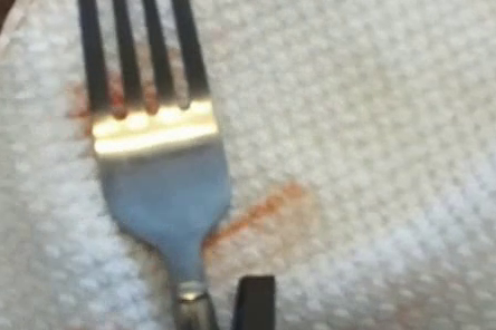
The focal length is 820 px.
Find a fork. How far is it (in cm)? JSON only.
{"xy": [156, 143], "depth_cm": 17.5}
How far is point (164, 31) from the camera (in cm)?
18.0
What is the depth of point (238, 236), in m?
0.18
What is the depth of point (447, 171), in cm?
18.6
